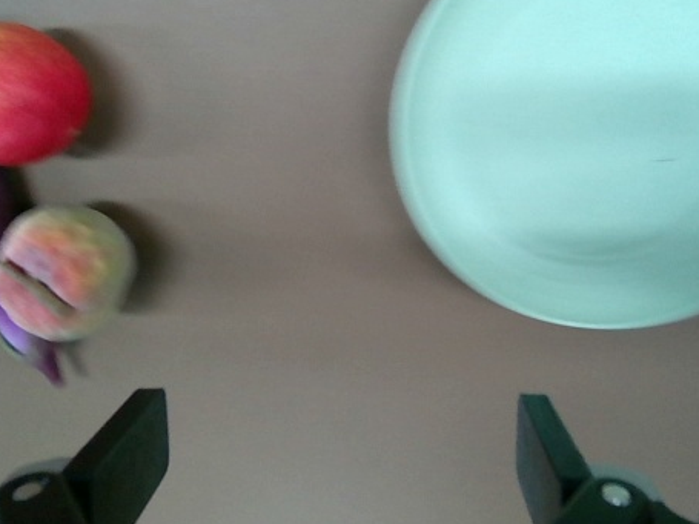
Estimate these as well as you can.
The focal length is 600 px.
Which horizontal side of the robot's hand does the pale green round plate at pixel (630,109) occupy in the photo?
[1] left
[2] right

2

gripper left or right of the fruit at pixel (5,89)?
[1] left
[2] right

2

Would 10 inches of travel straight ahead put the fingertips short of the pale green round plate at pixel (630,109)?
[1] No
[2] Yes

1

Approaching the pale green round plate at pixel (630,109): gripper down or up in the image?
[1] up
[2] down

1

